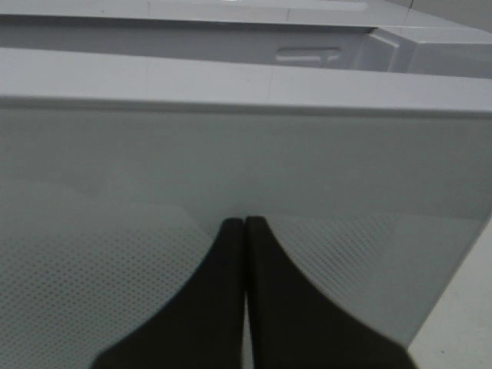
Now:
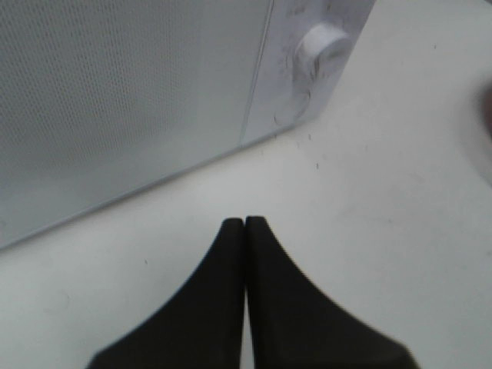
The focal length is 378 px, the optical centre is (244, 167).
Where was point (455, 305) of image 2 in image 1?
out of view
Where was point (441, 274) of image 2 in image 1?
out of view
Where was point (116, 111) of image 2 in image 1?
hidden
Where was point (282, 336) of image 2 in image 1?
on the gripper
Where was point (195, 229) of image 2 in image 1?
out of view
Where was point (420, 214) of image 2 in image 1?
out of view
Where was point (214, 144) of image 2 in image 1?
hidden
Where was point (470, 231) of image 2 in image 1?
out of view
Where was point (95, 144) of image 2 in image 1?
hidden
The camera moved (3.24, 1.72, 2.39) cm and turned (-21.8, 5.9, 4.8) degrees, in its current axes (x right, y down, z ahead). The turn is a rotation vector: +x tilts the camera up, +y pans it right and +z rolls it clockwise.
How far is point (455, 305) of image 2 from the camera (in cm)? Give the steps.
In image 1: out of view, so can't triangulate
Estimated depth ≈ 27.0 cm
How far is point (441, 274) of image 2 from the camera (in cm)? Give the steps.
In image 1: out of view, so can't triangulate
Estimated depth ≈ 28.3 cm
